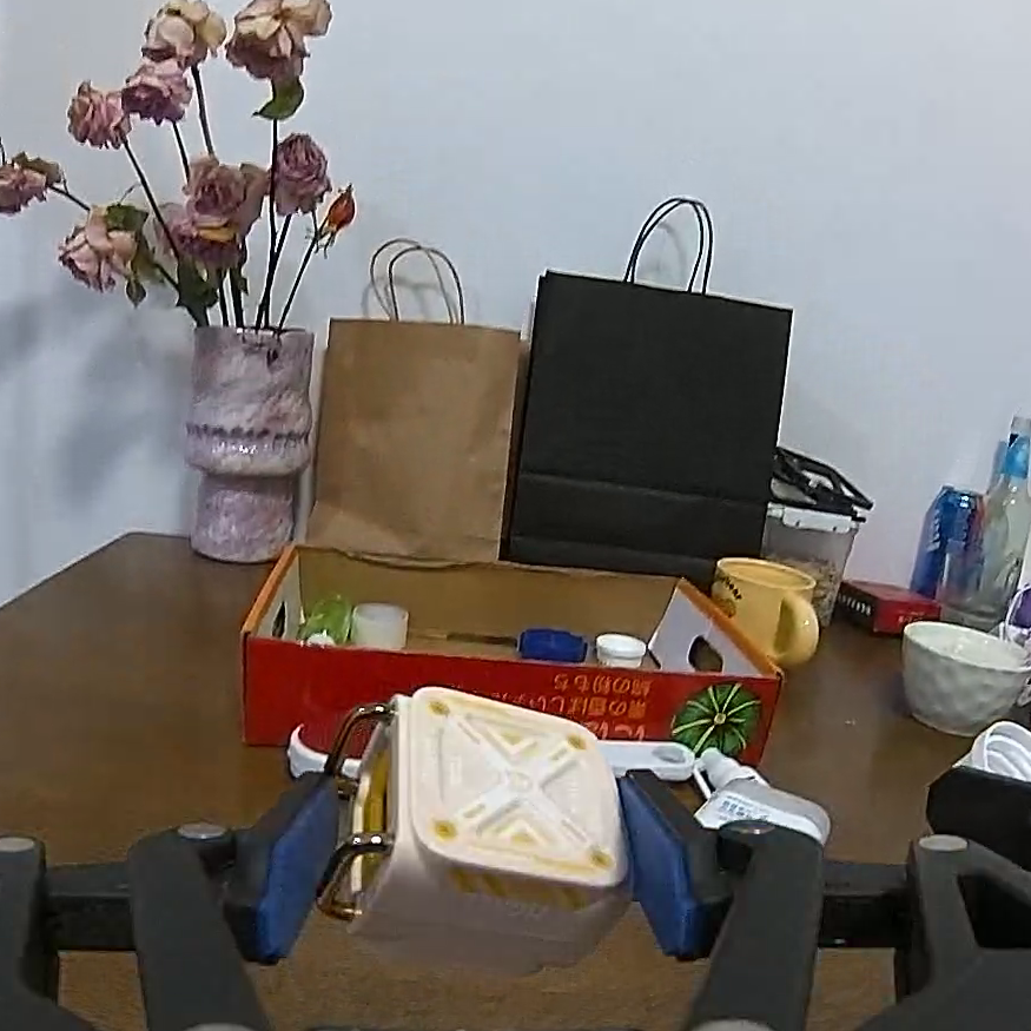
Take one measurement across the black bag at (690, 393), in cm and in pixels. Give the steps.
Real span ≈ 25.6 cm
Edges: (528, 370), (781, 406)
Span in the image = sqrt((781 - 528)^2 + (406 - 370)^2) = 256 px
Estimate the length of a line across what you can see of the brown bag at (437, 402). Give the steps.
Real span ≈ 20.8 cm
Edges: (322, 389), (514, 411)
Span in the image = sqrt((514 - 322)^2 + (411 - 389)^2) = 193 px
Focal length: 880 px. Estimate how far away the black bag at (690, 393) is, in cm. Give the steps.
Distance from the camera = focal length * real span / span in the image = 880 * 25.6 / 256 = 88.0 cm
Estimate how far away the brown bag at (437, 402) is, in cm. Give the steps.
Distance from the camera = focal length * real span / span in the image = 880 * 20.8 / 193 = 94.8 cm
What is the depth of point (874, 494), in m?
0.968
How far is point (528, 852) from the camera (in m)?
0.130
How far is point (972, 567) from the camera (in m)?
0.913
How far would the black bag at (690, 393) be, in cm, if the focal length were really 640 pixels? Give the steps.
Distance from the camera = focal length * real span / span in the image = 640 * 25.6 / 256 = 64.0 cm
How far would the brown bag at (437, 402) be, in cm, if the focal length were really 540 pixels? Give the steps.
Distance from the camera = focal length * real span / span in the image = 540 * 20.8 / 193 = 58.2 cm
